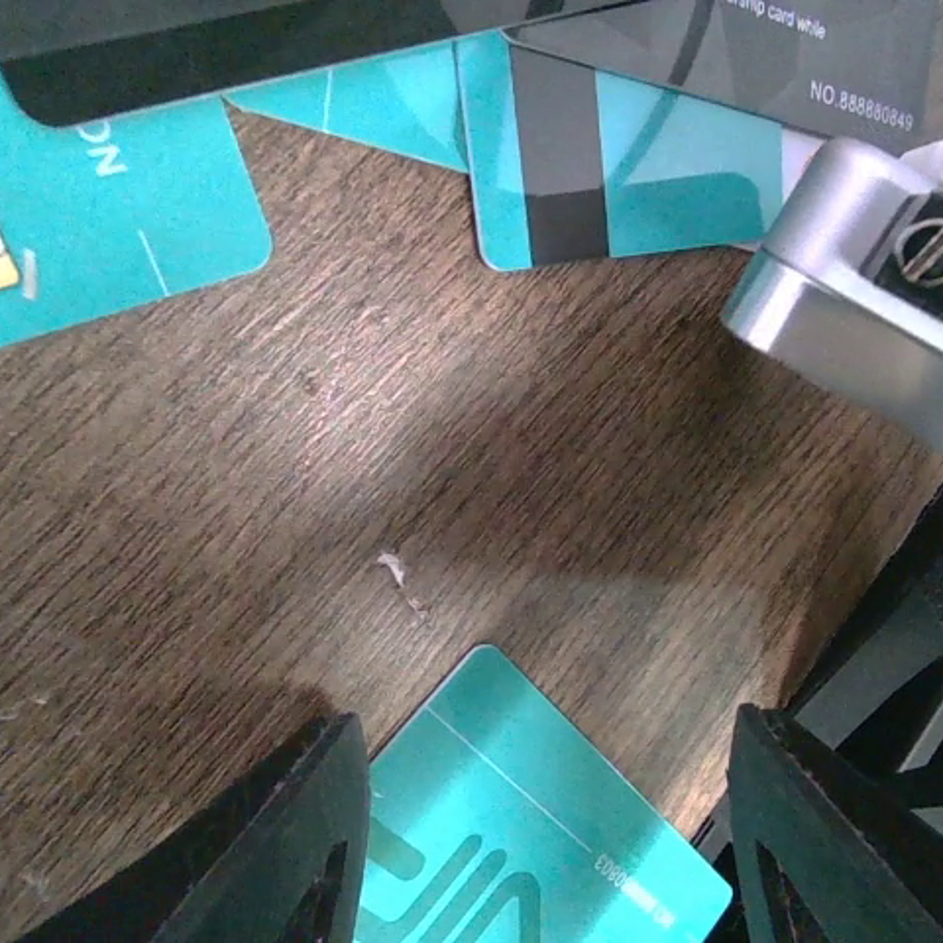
If objects were handed over in order from the top of the image to the bottom, which of the teal credit card at [511, 835] or the black card at [75, 59] would be handed over last?
Answer: The teal credit card
If this image had been mistakenly mirrored left-to-right, on which side of the teal credit card at [511, 835] would the black card at [75, 59] appear, right or left?
Answer: Right
From the camera's view, a person staring at the teal credit card at [511, 835] hears 'look at the black card at [75, 59]'. Which way do they turn, right or left?
Answer: Left
If a photographer sorted just the teal credit card at [511, 835] and the black card at [75, 59] into near and far layers, would the black card at [75, 59] go in the foreground or the background?
Answer: The foreground
If a function returns true when its first argument is nearer the camera, does `check(the teal credit card at [511, 835], the black card at [75, 59])` return true?
Answer: No
